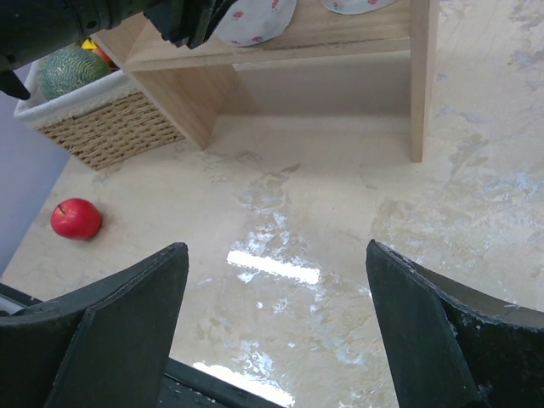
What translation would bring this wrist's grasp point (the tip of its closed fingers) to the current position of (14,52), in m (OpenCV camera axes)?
(-0.131, -0.096, 0.016)

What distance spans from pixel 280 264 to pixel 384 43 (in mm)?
309

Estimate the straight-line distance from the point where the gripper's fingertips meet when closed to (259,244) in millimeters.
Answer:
366

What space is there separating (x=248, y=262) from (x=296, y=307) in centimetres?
10.2

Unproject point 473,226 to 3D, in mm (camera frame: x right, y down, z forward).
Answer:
(246, 22, 419)

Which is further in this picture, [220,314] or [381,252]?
[220,314]

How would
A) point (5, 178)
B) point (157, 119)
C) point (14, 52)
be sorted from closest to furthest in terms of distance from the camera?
point (14, 52) < point (157, 119) < point (5, 178)

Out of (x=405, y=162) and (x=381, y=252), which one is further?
(x=405, y=162)

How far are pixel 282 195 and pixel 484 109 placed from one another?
0.322m

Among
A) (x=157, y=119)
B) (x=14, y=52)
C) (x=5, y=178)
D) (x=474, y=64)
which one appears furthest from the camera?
(x=5, y=178)

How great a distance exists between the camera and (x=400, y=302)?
0.105 meters

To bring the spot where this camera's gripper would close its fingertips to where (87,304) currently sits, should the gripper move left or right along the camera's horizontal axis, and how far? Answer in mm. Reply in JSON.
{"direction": "left", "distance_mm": 45}

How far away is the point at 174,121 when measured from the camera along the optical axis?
0.561 m

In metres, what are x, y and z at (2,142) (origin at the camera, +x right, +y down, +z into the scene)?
(-0.563, -0.136, 0.672)

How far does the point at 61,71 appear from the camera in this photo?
0.539m

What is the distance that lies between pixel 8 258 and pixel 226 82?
1.968 feet

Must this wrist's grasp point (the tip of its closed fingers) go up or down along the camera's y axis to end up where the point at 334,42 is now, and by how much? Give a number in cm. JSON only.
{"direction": "up", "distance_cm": 18.5}

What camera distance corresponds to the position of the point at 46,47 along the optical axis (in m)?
0.177

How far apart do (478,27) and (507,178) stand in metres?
0.284

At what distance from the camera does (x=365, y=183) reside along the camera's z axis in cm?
49.5

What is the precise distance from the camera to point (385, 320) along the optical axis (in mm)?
122

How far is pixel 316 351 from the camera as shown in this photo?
1.383ft

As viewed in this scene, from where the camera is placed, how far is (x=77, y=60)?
21.58 inches

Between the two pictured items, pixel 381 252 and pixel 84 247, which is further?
pixel 84 247

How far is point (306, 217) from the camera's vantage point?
505mm

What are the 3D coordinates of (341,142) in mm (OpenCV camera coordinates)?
(101, -108, 539)

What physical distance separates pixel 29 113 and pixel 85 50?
0.143 m
